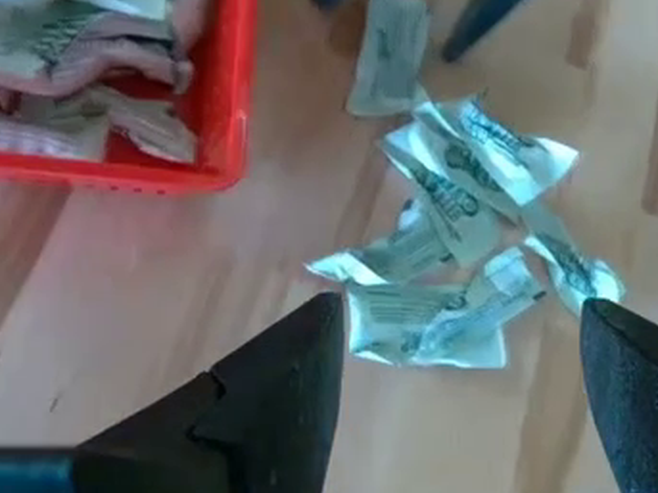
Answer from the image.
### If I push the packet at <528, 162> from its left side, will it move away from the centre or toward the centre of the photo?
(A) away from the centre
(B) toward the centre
A

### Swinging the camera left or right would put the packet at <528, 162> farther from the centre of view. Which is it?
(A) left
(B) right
A

